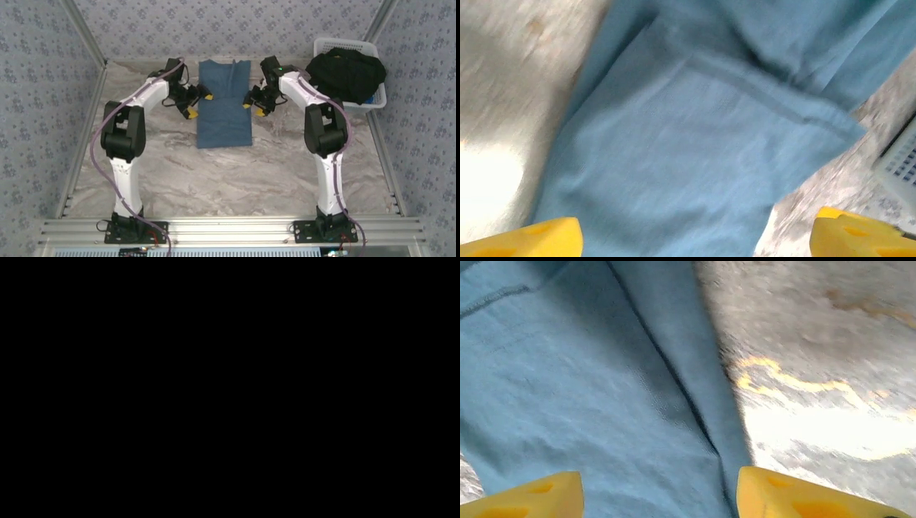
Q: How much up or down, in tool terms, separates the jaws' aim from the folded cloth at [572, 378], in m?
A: Go 0.004 m up.
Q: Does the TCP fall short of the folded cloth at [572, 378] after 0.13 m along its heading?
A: No
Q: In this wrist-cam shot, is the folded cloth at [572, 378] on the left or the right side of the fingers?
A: My answer: left.
